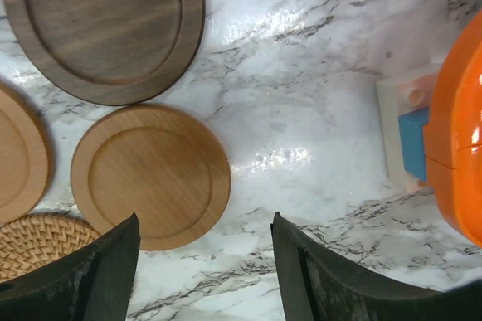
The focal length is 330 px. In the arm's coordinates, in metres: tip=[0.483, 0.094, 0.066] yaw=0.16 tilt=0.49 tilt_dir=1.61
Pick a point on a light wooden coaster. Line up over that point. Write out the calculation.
Light wooden coaster: pixel (148, 161)
Spot straight below the gripper: (203, 187)
Gap right in the picture ~ -0.030 m
Gap up in the picture ~ 0.017 m
Picture right, in the arm's axes = (cos(yaw), sin(yaw)) = (cos(0.16), sin(0.16)) = (0.987, 0.159)
Picture up, in the arm's axes = (-sin(yaw), cos(yaw)) = (-0.159, 0.987)
Move = gap right * picture right + gap up * picture up = -0.030 * (0.987, 0.159) + 0.017 * (-0.159, 0.987) = (-0.032, 0.012) m
New position = tip + move = (0.483, 0.094) + (-0.032, 0.012) = (0.451, 0.106) m
Distance to move = sqrt((-0.032)**2 + 0.012**2) = 0.034 m
Lined up already (within 0.02 m)? 0.034 >= 0.02, so no
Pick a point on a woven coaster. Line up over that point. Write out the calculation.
Woven coaster: pixel (32, 241)
Spot straight below the gripper: (203, 187)
Gap right in the picture ~ -0.104 m
Gap up in the picture ~ -0.032 m
Picture right, in the arm's axes = (cos(yaw), sin(yaw)) = (cos(0.16), sin(0.16)) = (0.987, 0.159)
Picture up, in the arm's axes = (-sin(yaw), cos(yaw)) = (-0.159, 0.987)
Move = gap right * picture right + gap up * picture up = -0.104 * (0.987, 0.159) + (-0.032) * (-0.159, 0.987) = (-0.098, -0.048) m
New position = tip + move = (0.483, 0.094) + (-0.098, -0.048) = (0.385, 0.046) m
Distance to move = sqrt((-0.098)**2 + (-0.048)**2) = 0.109 m
Lined up already (within 0.02 m)? 0.109 >= 0.02, so no
